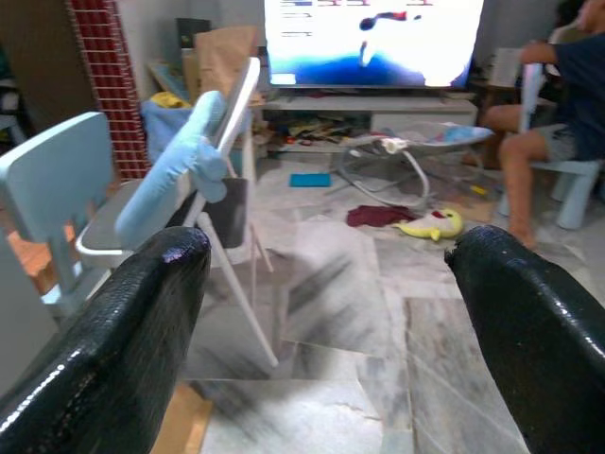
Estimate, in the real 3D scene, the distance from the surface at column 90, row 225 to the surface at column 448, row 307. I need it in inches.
41.5 inches

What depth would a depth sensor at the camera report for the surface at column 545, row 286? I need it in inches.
2.7 inches

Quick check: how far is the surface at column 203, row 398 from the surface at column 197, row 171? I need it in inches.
23.8 inches

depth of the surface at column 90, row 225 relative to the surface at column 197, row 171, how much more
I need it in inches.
8.0 inches

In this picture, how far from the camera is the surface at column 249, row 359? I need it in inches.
41.8 inches

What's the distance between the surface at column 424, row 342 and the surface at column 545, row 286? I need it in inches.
44.5 inches

